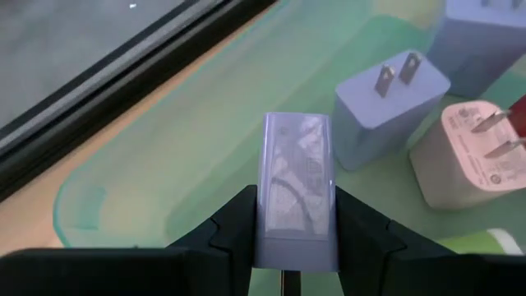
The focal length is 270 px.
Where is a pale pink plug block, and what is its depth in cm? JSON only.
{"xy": [460, 160], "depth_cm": 11.5}
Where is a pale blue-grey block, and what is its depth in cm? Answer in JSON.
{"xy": [297, 173], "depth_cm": 9.2}
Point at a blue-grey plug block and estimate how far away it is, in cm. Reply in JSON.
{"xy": [386, 111], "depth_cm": 11.3}
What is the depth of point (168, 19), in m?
1.529
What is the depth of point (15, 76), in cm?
148.9
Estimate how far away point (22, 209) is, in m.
0.177
